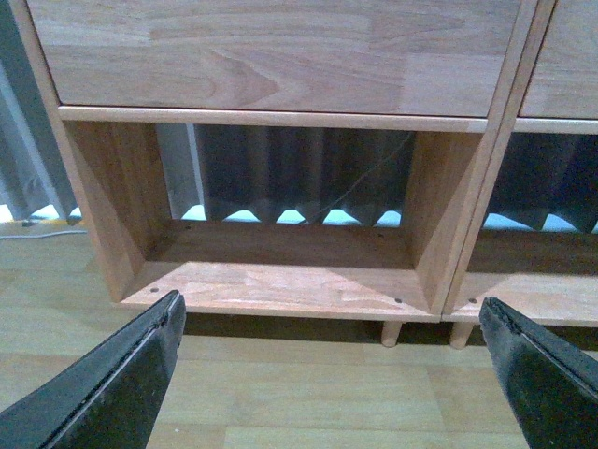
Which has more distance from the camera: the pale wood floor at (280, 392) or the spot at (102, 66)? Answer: the pale wood floor at (280, 392)
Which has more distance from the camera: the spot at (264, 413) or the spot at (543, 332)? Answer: the spot at (264, 413)
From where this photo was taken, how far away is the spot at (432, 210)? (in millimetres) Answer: 663mm
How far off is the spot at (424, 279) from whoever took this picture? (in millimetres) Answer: 695mm
